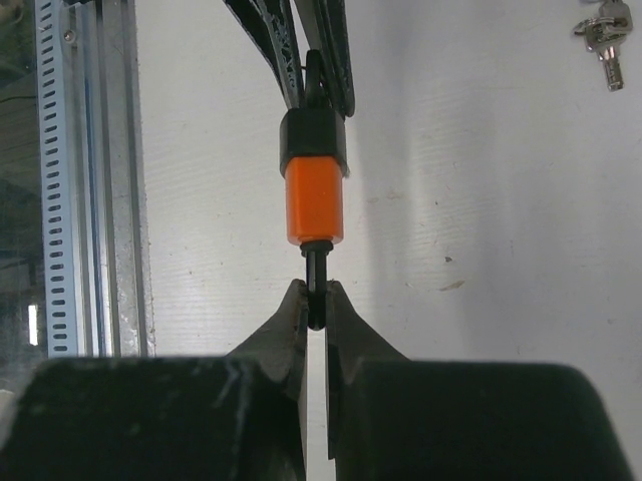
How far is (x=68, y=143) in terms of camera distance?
357 millimetres

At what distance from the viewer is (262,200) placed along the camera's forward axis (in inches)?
11.17

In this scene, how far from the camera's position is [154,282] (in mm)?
316

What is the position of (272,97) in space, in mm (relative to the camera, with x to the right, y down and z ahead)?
(-36, -106, 283)

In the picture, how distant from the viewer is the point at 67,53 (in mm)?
361

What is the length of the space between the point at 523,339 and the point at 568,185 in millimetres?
91

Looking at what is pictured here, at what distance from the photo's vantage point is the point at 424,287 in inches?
9.57

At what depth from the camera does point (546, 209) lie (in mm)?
221

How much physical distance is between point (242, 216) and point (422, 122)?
142mm

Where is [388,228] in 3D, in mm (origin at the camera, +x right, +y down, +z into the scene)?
(43, -9, 252)

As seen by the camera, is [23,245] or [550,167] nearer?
[550,167]

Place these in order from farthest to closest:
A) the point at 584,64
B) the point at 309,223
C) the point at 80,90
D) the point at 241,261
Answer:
the point at 80,90 > the point at 241,261 > the point at 584,64 > the point at 309,223

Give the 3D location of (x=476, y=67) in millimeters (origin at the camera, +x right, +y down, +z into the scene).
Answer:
(94, -107, 236)

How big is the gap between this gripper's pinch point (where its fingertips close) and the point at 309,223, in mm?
37

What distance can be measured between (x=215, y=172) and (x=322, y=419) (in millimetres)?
195

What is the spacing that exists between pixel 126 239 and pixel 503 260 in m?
0.29

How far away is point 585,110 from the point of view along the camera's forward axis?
0.22 meters

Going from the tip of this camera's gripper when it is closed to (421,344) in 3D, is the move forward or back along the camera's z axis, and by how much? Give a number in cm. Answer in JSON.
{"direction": "forward", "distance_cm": 9.3}

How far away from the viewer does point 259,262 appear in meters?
0.28

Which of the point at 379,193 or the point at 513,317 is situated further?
the point at 379,193

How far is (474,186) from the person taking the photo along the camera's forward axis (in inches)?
9.24

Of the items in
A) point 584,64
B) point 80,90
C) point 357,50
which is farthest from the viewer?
point 80,90

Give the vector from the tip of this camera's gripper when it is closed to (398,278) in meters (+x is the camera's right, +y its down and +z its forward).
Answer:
(0.050, 0.005, 0.100)

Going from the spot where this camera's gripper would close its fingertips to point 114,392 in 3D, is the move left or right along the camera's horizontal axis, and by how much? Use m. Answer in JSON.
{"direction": "left", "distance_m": 0.016}

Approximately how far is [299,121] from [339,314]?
6.1 cm

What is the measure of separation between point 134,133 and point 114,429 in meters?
0.35

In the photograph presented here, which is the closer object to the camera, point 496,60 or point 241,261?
point 496,60
